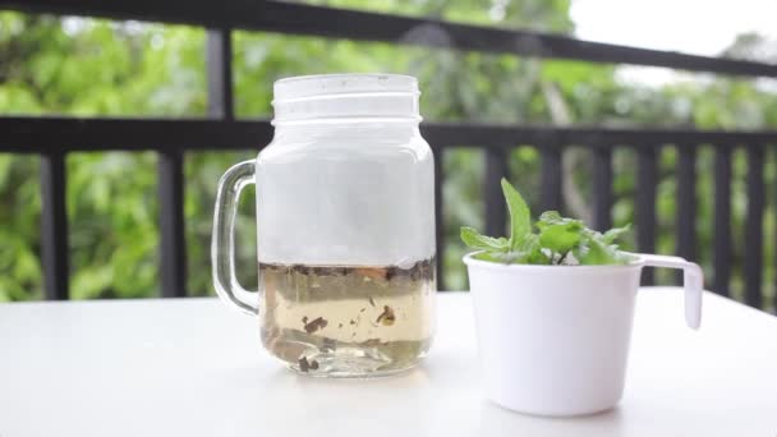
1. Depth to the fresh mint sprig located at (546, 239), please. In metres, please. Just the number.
0.431
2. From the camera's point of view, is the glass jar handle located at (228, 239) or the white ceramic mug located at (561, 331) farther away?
glass jar handle
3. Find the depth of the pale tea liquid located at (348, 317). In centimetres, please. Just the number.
47.3
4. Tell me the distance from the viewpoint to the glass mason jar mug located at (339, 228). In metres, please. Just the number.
0.473
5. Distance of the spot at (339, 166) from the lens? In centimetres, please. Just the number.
47.7
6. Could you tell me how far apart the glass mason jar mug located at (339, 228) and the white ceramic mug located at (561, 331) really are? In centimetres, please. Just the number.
10.8
